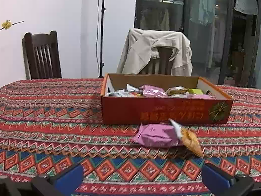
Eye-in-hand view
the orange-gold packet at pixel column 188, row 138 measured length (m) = 0.093
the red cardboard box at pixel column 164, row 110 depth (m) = 0.418
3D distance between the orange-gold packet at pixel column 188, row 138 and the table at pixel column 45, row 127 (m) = 0.312
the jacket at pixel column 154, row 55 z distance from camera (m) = 1.370
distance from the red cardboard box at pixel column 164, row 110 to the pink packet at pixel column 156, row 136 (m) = 0.089
